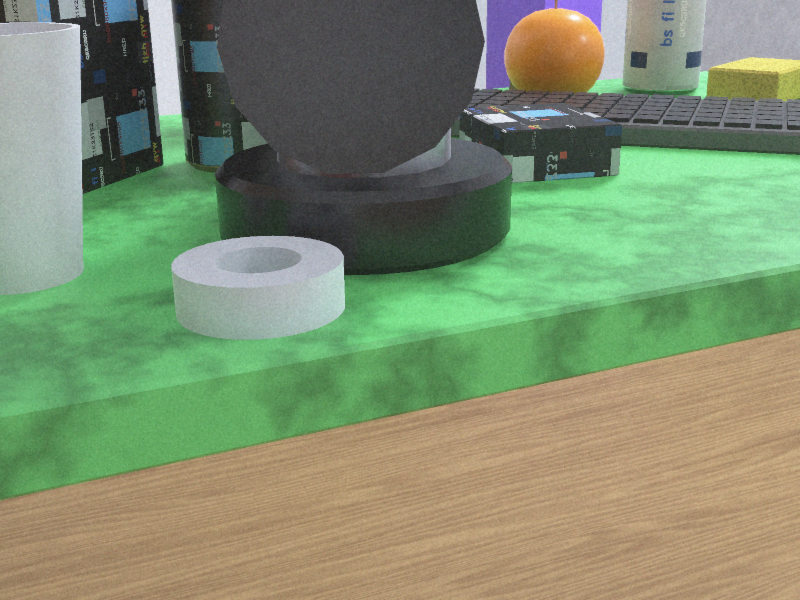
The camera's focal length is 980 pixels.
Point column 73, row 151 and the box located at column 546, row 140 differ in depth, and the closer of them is point column 73, row 151.
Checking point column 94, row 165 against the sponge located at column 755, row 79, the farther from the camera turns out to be the sponge located at column 755, row 79.
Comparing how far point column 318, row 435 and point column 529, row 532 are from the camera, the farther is point column 318, row 435.
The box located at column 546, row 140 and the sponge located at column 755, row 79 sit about 28 centimeters from each other.
